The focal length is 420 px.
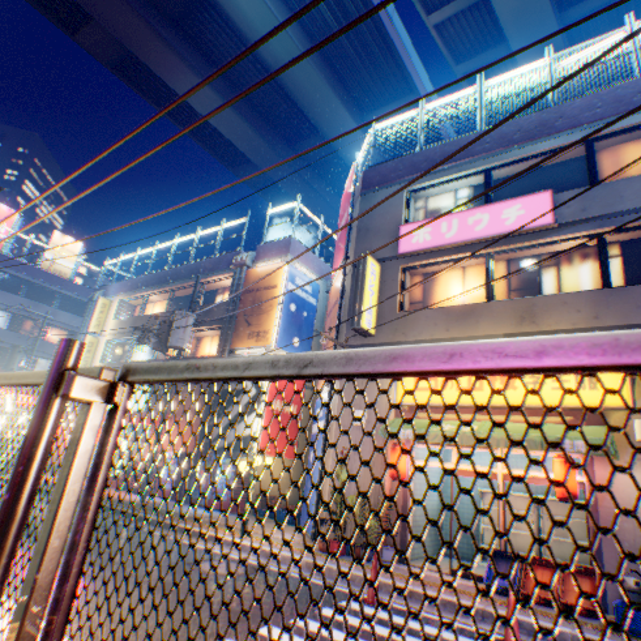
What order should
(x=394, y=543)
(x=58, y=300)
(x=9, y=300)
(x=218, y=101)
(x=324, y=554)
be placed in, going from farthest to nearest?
(x=58, y=300)
(x=9, y=300)
(x=218, y=101)
(x=324, y=554)
(x=394, y=543)

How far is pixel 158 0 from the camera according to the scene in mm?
23477

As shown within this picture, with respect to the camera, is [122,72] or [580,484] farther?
[122,72]

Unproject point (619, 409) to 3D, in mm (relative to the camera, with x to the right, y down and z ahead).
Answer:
(6539, 1932, 8970)

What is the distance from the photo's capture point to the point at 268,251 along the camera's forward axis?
21881 mm

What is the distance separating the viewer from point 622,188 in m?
10.3

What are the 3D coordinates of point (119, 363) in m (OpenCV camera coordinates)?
(-12.45, 2.65, 26.41)

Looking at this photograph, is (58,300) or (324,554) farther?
(58,300)

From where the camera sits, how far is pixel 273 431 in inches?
734

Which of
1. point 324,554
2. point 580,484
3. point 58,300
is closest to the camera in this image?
point 580,484

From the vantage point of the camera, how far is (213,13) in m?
24.0

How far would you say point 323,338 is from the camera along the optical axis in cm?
1142

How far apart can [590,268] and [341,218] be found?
10.1 m

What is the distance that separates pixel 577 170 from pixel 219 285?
1878 cm

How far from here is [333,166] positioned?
34.9 metres

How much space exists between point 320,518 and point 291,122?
1117 inches

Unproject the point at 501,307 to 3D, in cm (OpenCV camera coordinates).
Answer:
(488, -36, 1104)

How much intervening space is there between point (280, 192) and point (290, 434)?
26579mm

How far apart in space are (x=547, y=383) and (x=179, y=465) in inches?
413

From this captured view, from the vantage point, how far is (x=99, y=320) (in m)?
28.9

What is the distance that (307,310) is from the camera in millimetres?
21508

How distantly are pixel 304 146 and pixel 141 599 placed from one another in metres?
34.7

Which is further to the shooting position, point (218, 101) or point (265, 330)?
point (218, 101)
